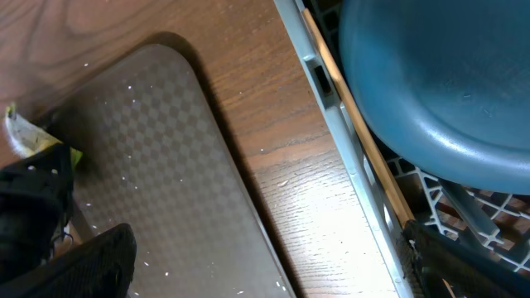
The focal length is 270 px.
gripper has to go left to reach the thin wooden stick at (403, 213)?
nope

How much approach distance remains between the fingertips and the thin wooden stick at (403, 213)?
3 inches

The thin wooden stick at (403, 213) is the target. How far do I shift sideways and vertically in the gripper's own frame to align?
4 inches to the right, 2 inches down

